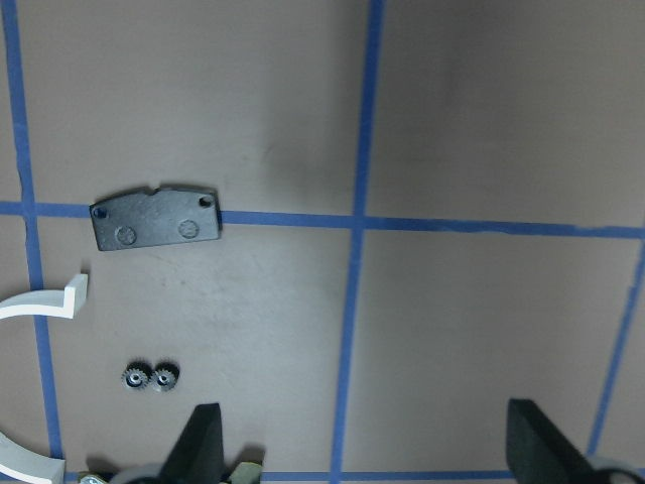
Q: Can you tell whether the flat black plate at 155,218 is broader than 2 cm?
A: yep
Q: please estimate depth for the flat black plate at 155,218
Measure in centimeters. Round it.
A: approx. 38 cm
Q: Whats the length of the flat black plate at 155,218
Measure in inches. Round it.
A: approx. 4 in
